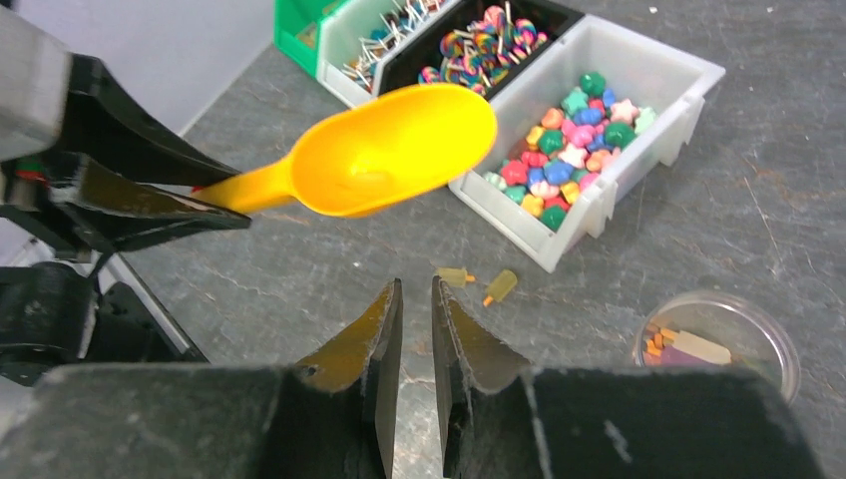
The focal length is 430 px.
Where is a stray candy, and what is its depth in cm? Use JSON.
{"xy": [503, 283], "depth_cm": 35.8}
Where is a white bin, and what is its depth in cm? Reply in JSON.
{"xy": [656, 75], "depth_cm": 33.8}
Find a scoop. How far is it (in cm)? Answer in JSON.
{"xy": [386, 150], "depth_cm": 25.6}
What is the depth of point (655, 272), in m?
0.33
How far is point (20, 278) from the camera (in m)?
0.34
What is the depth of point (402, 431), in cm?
33.3
